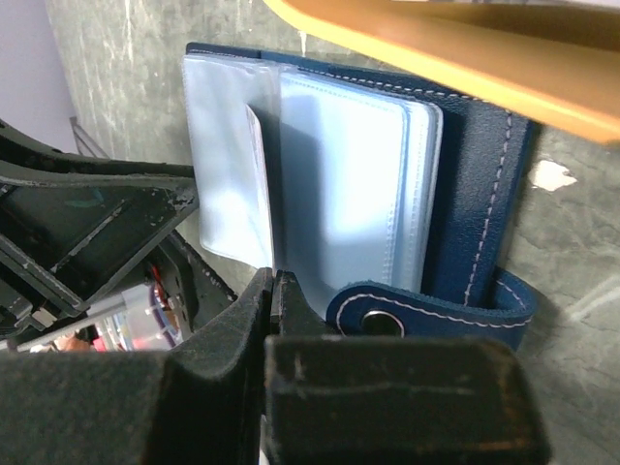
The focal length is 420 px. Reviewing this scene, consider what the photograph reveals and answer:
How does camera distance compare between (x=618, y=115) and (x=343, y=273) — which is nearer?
(x=618, y=115)

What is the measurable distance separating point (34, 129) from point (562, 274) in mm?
630

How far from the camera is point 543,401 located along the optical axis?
105 mm

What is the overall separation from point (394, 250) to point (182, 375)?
83 millimetres

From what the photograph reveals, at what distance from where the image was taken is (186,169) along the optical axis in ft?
0.735

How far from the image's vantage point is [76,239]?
0.198 metres

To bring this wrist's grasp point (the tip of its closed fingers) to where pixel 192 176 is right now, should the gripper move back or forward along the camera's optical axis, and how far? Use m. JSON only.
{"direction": "forward", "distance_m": 0.072}

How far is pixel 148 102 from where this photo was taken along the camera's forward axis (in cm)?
27.9

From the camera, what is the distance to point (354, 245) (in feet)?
0.416

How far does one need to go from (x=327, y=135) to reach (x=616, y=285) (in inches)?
3.05

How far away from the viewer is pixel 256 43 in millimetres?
156

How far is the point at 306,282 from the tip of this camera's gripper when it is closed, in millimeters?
14

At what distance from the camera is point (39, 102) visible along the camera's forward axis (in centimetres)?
52.7

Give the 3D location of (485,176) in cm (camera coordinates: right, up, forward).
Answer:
(3.9, 1.2, 9.4)

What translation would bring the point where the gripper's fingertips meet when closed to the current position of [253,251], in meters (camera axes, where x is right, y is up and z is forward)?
(-0.014, 0.009, 0.040)

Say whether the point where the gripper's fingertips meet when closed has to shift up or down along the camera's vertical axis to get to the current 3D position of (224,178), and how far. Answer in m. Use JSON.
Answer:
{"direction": "up", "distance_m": 0.042}

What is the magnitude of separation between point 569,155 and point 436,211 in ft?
0.102

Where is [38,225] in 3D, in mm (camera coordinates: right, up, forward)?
(-128, 3, 191)

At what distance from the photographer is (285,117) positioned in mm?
139

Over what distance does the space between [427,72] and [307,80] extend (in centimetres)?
8.1

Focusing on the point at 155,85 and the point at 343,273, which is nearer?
the point at 343,273

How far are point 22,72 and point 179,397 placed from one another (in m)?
0.616

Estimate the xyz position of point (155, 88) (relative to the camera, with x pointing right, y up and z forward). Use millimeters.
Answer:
(-98, 91, 261)

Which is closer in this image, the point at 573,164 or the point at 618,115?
the point at 618,115

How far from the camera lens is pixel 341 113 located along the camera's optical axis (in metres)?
0.115

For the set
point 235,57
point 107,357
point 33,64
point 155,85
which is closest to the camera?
point 107,357

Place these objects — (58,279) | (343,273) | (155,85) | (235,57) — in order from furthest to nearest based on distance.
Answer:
(155,85)
(58,279)
(235,57)
(343,273)
